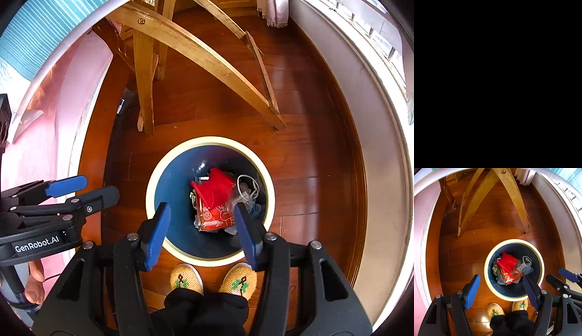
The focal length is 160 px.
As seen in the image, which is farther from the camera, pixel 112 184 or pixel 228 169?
pixel 112 184

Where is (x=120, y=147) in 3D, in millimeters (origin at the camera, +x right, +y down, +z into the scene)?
(-372, -64, 655)

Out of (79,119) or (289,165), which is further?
(289,165)

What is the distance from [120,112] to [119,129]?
0.103m

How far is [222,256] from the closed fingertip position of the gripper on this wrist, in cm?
20.6

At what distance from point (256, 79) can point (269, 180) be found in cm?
51.6

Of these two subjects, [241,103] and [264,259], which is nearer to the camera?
[264,259]

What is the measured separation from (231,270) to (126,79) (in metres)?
0.804

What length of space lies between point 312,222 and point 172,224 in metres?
0.456

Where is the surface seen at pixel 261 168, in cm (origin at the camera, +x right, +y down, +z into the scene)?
(10.5, 1.1, 27.2)

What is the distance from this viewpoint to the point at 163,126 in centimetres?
62.3

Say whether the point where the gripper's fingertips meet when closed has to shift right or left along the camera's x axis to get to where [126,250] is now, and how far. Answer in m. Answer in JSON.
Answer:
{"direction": "left", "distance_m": 0.039}

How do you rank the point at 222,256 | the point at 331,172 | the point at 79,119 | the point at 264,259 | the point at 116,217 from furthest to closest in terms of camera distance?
the point at 116,217
the point at 331,172
the point at 79,119
the point at 222,256
the point at 264,259

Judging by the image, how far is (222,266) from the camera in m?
0.452

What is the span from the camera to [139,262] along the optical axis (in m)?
0.061

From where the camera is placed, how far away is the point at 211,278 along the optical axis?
17.40 inches

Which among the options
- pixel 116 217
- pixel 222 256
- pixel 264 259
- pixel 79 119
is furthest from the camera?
pixel 116 217

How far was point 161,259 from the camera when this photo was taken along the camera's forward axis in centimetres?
50.7

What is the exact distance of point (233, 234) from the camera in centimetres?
38.7

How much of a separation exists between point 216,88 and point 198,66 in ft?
0.582

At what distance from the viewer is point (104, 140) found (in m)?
0.452

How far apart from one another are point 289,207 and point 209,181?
0.290 m

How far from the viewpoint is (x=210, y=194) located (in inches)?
15.51

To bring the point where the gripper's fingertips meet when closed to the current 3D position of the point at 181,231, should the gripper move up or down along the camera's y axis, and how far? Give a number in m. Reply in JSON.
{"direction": "down", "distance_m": 0.126}

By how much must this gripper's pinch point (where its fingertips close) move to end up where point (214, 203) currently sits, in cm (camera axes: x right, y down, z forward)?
(2.8, 6.7, 25.2)

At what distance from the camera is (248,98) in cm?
36.0

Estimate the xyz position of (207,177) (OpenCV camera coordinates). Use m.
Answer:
(0.014, 0.041, 0.428)
